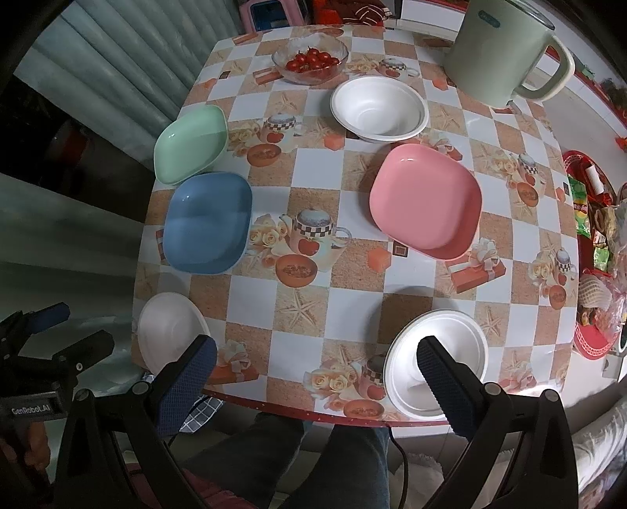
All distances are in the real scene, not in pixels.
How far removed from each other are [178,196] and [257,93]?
241 millimetres

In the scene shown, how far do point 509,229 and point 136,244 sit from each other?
3.393 ft

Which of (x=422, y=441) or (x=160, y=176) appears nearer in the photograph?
(x=160, y=176)

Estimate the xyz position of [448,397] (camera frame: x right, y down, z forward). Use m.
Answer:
(0.051, 0.051, 0.073)

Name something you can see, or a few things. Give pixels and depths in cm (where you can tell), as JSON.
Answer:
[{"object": "checked table", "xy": [314, 309], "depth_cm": 30.8}, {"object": "pale green kettle", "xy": [506, 51]}]

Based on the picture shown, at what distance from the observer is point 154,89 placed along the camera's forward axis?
57.4 cm

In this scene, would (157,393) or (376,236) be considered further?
(376,236)

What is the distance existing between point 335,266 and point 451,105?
0.358 meters

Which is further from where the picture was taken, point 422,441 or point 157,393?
point 422,441

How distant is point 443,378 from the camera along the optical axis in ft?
0.259

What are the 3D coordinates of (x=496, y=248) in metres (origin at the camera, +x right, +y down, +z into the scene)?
(0.266, -0.027, 0.282)

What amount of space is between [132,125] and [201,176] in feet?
2.089

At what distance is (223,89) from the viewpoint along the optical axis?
37.3cm

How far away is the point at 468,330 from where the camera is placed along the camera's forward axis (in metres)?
0.248

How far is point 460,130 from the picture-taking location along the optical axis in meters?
0.303

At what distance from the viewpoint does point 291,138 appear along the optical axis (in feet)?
1.106

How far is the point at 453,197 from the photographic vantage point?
0.964 ft

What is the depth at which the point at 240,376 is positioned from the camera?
1.012 ft
